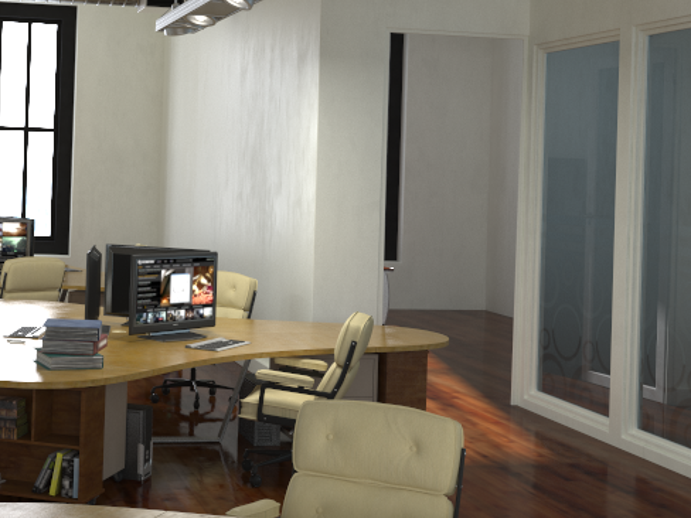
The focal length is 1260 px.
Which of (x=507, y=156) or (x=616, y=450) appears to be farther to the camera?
(x=507, y=156)

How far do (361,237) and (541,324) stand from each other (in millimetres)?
1616

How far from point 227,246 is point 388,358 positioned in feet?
15.1

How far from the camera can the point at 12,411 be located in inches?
260

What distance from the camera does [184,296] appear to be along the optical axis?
27.0 feet

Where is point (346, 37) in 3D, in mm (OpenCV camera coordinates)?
(2, -1759, 9948)

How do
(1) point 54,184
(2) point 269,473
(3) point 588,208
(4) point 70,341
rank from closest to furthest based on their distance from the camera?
(4) point 70,341 → (2) point 269,473 → (3) point 588,208 → (1) point 54,184

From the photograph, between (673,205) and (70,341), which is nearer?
(70,341)

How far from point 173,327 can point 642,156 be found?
3.46 metres

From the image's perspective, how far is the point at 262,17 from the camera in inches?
455

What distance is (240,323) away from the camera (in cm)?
914

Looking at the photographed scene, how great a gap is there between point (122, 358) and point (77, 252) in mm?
9308

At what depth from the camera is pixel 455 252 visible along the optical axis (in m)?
17.9

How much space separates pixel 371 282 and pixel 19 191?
588 inches

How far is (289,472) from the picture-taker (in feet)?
25.9

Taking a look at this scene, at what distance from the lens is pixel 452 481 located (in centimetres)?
453

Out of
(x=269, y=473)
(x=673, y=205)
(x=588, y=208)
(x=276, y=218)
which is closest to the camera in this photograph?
(x=269, y=473)

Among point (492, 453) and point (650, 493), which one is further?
point (492, 453)

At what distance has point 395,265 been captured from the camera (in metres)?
17.6

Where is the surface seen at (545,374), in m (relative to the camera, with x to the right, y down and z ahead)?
(1.56, 0.90, 10.38)

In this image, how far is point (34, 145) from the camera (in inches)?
932

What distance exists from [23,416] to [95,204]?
9.78m

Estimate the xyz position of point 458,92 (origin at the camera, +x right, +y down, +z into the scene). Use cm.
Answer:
(155, -233, 1775)
